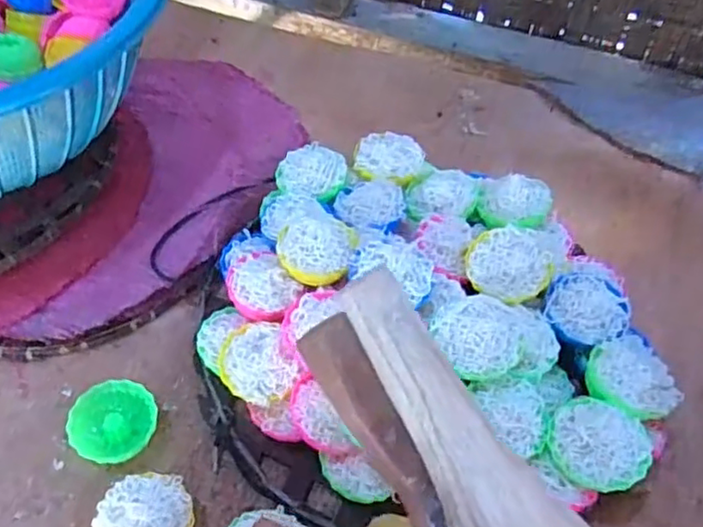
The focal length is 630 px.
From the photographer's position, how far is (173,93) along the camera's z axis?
67.5cm

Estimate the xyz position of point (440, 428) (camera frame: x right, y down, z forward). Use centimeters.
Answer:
(3.2, 6.0, 23.2)

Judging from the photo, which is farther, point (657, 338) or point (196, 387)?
point (657, 338)

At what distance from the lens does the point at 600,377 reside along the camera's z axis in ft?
1.476

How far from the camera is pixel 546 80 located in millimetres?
799

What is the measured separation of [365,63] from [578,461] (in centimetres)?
52.4

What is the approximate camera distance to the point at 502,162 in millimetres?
670

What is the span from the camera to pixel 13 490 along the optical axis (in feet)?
1.375

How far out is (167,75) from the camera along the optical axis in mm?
692

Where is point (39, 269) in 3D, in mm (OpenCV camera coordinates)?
(-259, 4, 505)

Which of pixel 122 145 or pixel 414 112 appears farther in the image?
pixel 414 112

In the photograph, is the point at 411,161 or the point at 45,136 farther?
the point at 411,161

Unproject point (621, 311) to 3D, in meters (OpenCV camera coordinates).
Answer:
(0.200, 0.036, 0.488)

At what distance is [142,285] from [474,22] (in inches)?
24.31

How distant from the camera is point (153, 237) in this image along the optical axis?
20.91 inches

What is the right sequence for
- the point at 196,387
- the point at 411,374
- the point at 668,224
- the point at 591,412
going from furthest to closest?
the point at 668,224 → the point at 196,387 → the point at 591,412 → the point at 411,374

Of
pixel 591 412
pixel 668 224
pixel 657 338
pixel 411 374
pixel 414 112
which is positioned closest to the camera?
pixel 411 374

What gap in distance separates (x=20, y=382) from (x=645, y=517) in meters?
0.473

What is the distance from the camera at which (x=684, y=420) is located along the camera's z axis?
20.08 inches

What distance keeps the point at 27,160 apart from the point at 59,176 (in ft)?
0.330

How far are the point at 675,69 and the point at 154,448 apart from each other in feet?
2.500

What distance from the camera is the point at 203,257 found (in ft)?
1.718

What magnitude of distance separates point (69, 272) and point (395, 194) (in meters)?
0.280
